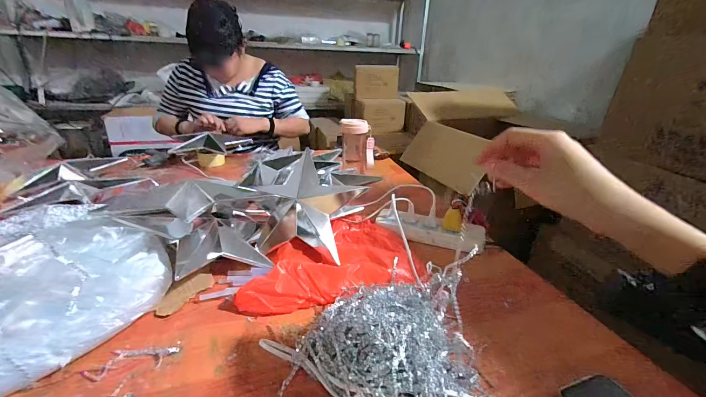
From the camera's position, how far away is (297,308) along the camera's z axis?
46.6cm

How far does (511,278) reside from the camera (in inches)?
21.53

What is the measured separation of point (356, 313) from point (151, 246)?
1.050 ft

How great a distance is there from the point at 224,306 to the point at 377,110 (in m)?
2.073

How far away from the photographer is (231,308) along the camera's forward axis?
461 millimetres

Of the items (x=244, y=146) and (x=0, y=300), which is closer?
(x=0, y=300)

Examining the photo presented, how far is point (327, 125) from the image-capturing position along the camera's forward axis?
2718 millimetres

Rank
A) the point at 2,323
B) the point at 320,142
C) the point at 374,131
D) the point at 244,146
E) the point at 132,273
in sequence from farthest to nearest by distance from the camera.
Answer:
the point at 320,142 → the point at 374,131 → the point at 244,146 → the point at 132,273 → the point at 2,323

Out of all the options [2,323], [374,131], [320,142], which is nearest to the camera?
[2,323]

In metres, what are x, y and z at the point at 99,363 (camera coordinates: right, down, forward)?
(-0.300, 0.196, 0.371)

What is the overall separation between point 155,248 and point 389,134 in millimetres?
2158

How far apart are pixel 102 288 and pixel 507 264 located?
63.4 cm

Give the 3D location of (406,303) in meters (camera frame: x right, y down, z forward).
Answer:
(0.070, 0.138, 0.410)

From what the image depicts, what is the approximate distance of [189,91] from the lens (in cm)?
131.1

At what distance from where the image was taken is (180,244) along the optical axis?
0.482 meters

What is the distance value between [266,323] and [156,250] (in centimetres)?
19.9

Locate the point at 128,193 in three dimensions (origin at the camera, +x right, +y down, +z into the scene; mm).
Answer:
(-580, -12, 809)

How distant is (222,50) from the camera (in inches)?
47.83

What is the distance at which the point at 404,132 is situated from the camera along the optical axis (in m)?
2.632

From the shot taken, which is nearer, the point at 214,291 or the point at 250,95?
the point at 214,291

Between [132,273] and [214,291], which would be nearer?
[132,273]

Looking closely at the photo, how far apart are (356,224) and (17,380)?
526 millimetres

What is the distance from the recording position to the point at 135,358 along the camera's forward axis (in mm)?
383
